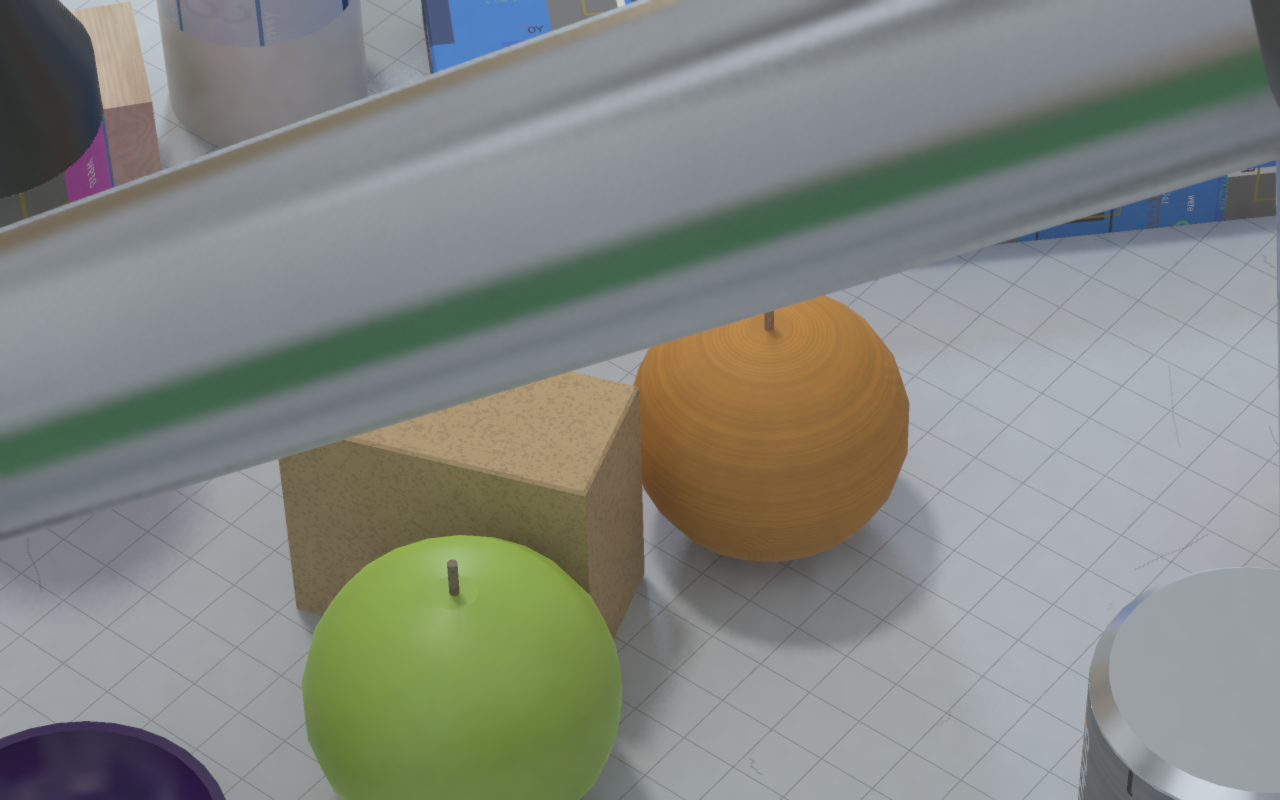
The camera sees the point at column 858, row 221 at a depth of 53 cm.
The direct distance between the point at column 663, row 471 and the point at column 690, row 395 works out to 2 cm.
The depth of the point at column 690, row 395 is 99 cm.
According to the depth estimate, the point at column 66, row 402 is 60 cm from the camera.
